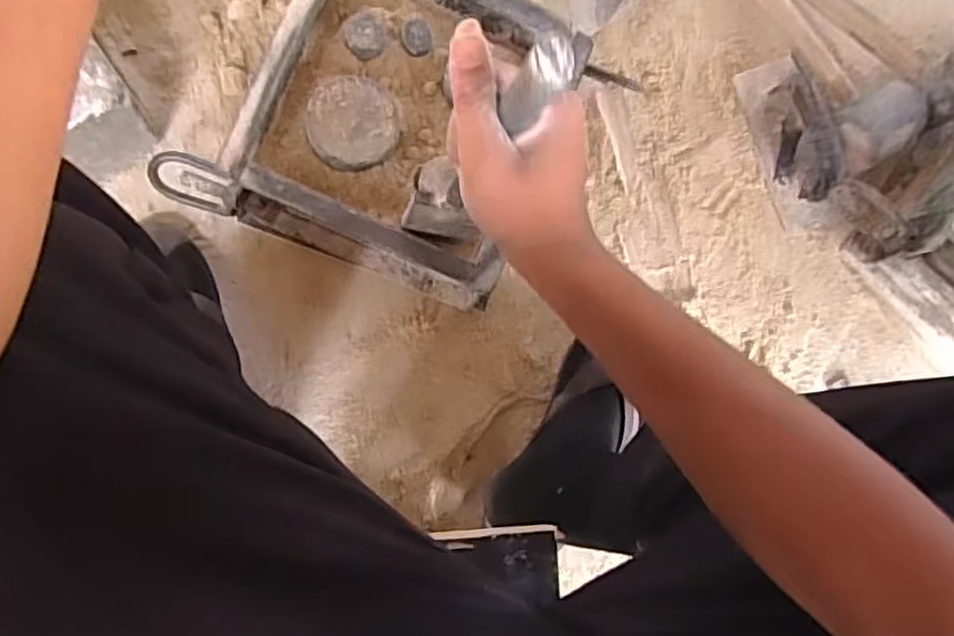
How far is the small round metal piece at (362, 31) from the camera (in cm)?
57.4
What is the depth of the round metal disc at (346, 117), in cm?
57.4
